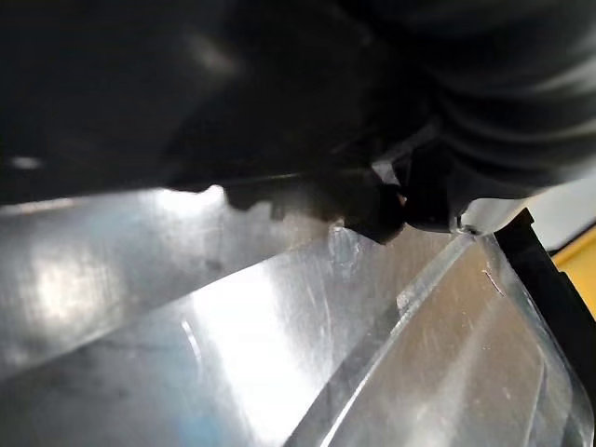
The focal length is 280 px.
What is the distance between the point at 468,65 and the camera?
51 millimetres

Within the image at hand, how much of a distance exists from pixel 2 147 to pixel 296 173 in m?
0.082

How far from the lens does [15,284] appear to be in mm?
66

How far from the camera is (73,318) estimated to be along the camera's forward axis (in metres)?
0.071

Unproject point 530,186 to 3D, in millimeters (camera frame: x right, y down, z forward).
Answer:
(56, -12, 71)

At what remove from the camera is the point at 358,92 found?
7.5 centimetres

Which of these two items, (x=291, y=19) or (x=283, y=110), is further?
(x=283, y=110)

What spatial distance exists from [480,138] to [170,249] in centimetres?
8.7

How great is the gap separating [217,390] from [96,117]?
0.077m

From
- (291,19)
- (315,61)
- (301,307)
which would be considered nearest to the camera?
(291,19)

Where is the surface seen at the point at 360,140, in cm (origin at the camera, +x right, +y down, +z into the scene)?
(1.8, -3.1, 9.5)

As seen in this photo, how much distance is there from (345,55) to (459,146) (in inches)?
1.32

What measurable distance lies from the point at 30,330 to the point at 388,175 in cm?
12.4

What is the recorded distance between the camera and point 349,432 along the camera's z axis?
10.5 centimetres

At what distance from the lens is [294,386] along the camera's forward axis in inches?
3.83

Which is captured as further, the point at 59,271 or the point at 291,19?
the point at 59,271

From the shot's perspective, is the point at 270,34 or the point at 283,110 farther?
the point at 283,110

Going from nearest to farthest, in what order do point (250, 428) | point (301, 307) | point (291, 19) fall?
point (291, 19)
point (250, 428)
point (301, 307)

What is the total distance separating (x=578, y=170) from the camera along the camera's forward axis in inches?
2.43

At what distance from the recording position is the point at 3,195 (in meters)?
0.065

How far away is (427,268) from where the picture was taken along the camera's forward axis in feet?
0.480

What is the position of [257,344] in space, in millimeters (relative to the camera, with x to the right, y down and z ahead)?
(-16, 36, 92)

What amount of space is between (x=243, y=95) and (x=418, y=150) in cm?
6.0
